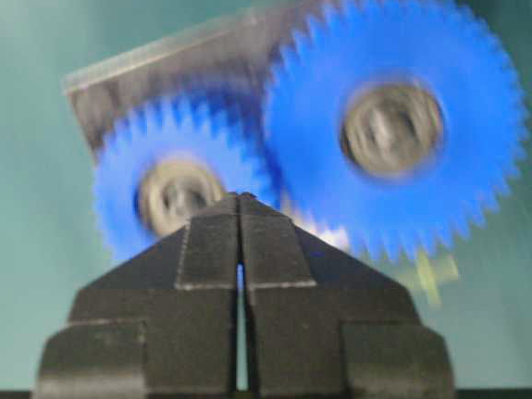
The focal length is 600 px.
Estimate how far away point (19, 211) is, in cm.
28.0
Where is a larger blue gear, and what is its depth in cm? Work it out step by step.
Position in the image: (405, 34)
Opposite edges: (313, 219), (479, 20)
Span in pixels = sqrt((479 - 313)^2 + (219 - 20)^2) = 259 px
Physical span ≈ 8.0 cm
Depth = focal length * physical span / span in pixels = 600 * 8.0 / 259 = 18.5 cm
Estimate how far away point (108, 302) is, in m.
0.09
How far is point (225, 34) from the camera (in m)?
0.23
